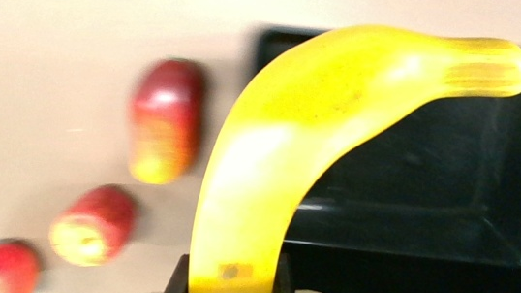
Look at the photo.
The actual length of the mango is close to 0.11 m.
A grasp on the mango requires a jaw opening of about 0.06 m.
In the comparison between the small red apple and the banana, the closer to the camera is the banana.
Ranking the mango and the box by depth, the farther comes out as the box.
